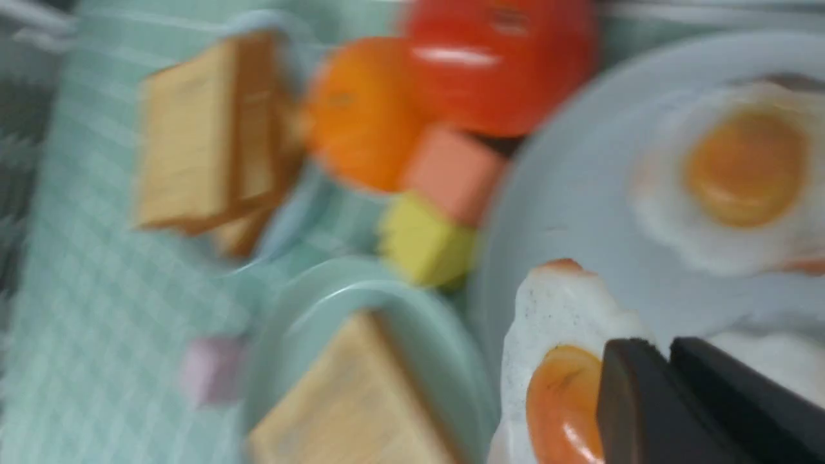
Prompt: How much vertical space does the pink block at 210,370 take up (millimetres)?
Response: 37

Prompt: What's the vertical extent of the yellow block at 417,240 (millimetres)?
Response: 38

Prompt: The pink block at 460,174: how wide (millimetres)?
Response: 42

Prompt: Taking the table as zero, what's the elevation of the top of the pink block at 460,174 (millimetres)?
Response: 39

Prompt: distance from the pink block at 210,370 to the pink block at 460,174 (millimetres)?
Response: 220

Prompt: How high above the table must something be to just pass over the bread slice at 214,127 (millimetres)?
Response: 71

